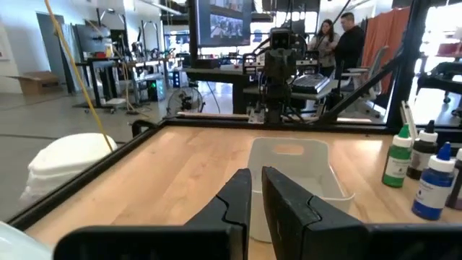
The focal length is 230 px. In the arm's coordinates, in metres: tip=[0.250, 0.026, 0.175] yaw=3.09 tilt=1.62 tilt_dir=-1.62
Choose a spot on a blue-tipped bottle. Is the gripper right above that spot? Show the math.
Blue-tipped bottle: at (437, 178)
Spot straight below the gripper: below the picture
Gap right in the picture ~ 0.282 m
Gap up in the picture ~ 0.203 m
Picture right, in the arm's axes = (cos(yaw), sin(yaw)) = (cos(3.09), sin(3.09)) = (-0.999, 0.052)
Picture up, in the arm's axes = (-sin(yaw), cos(yaw)) = (-0.052, -0.999)
Move = gap right * picture right + gap up * picture up = 0.282 * (-0.999, 0.052) + 0.203 * (-0.052, -0.999) = (-0.292, -0.188) m
Goal = tip + move = (0.250, 0.026) + (-0.292, -0.188) = (-0.042, -0.162) m
Length of the move = sqrt((-0.292)**2 + (-0.188)**2) = 0.347 m
Lined up (within 0.02 m)? 0.347 >= 0.02, so no
